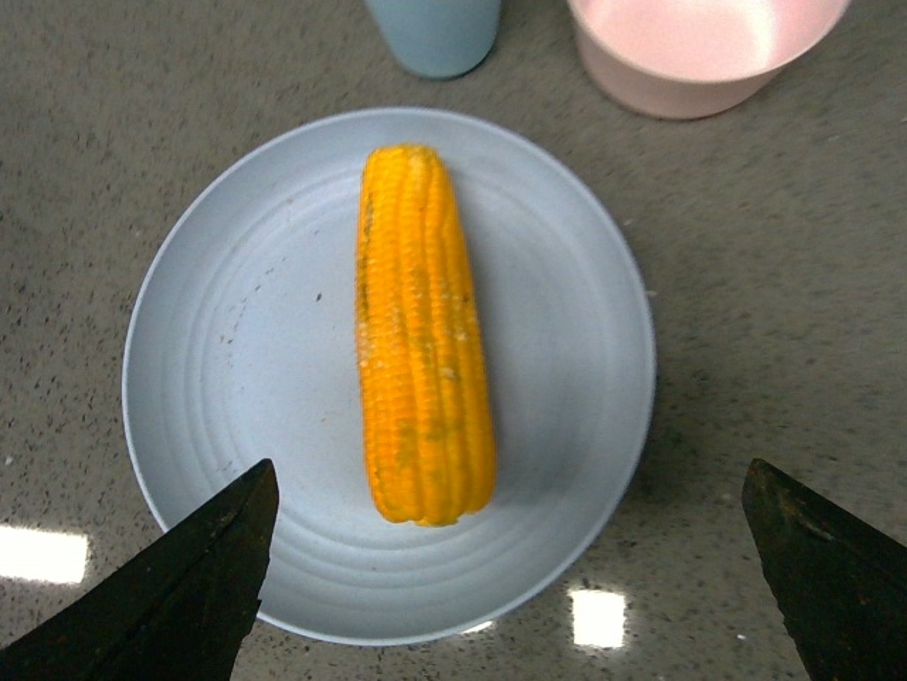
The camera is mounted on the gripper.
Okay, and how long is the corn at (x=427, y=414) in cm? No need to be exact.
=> I'd guess 15 centimetres.
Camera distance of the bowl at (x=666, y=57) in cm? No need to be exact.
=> 27 centimetres.
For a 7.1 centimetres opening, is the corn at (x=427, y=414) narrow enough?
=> yep
